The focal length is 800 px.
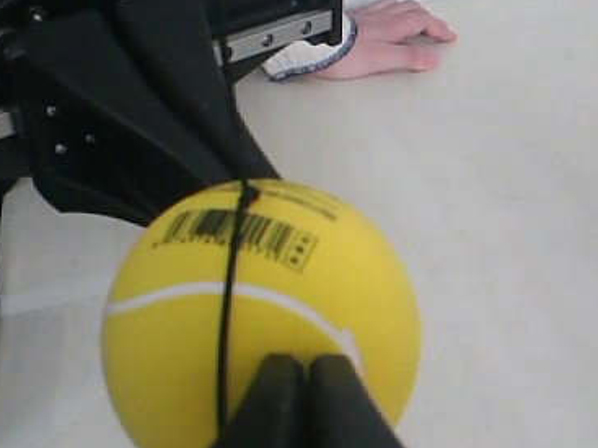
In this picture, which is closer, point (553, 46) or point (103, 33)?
point (103, 33)

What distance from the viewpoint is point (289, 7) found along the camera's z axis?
0.26m

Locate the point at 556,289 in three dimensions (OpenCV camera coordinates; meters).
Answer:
(0.155, 0.039, 0.484)

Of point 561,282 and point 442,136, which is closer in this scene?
point 561,282

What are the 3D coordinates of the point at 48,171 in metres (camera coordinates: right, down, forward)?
(-0.068, -0.014, 0.219)

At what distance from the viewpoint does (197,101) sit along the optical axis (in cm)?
20.3

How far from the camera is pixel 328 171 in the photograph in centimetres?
62.2

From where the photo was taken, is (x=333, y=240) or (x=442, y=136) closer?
(x=333, y=240)

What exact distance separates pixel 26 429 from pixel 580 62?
22.68 inches

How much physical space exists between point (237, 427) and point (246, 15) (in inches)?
7.30

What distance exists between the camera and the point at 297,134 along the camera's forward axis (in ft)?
2.23

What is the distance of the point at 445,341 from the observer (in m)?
0.46

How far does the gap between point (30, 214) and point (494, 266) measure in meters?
0.34

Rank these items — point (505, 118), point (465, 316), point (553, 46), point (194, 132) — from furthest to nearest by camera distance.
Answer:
point (553, 46) → point (505, 118) → point (465, 316) → point (194, 132)

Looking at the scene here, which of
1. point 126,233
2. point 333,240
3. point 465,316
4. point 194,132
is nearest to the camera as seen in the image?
point 333,240

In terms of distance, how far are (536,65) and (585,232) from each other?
0.27 m

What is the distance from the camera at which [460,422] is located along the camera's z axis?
1.334 ft

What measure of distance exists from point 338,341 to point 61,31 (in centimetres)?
13.0

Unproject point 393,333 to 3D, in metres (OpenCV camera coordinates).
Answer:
(0.015, 0.017, 0.124)

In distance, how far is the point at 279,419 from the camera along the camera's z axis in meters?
0.10

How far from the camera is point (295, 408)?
0.10 metres

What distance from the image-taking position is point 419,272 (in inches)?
20.06

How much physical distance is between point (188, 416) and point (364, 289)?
0.106 ft
